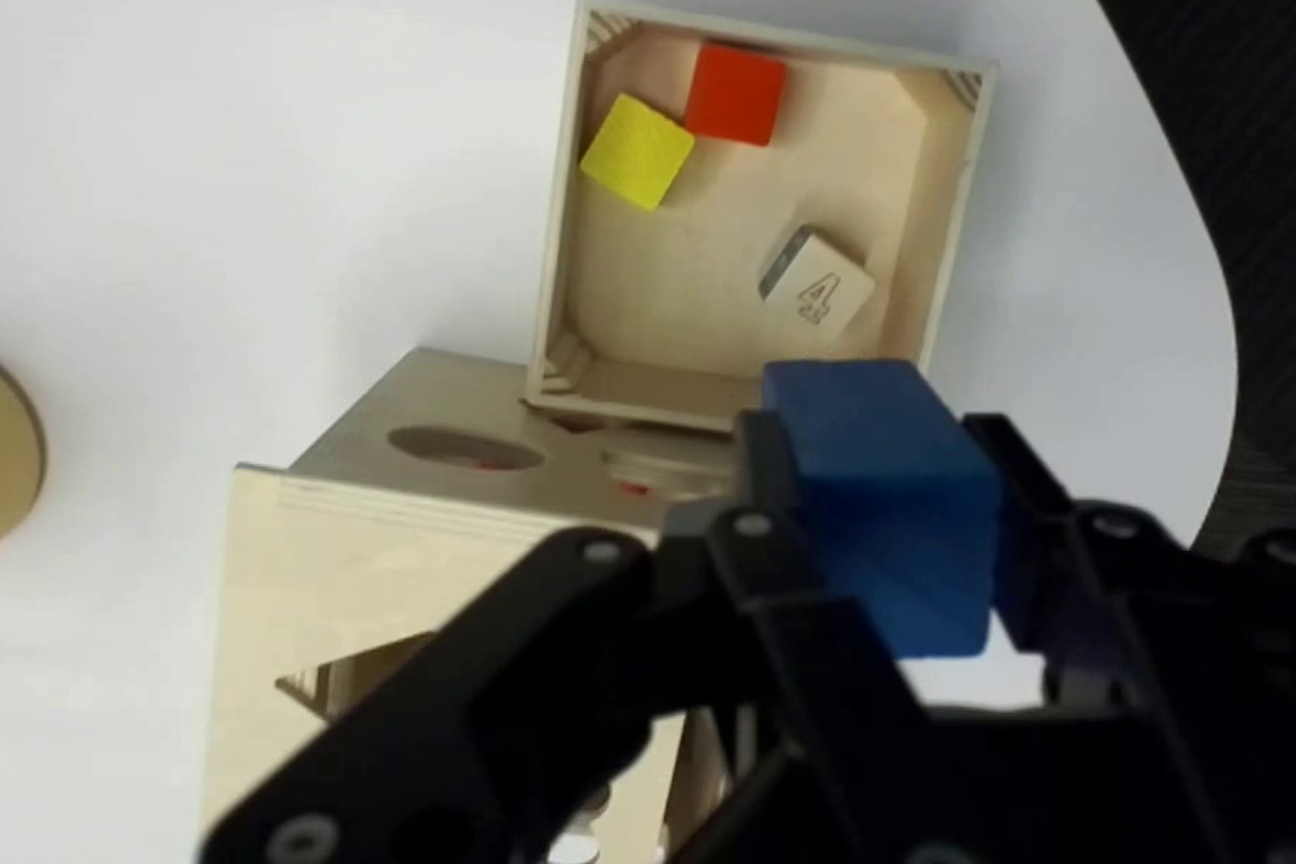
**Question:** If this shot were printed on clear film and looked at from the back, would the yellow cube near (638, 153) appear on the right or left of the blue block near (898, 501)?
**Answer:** right

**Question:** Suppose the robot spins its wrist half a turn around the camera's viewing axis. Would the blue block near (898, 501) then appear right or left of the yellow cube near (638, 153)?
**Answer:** left

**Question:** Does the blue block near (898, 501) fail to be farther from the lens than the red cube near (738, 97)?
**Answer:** yes

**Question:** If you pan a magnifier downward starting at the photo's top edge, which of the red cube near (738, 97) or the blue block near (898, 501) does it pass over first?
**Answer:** the red cube

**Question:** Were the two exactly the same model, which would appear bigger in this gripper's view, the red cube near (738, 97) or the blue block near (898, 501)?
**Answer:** the blue block

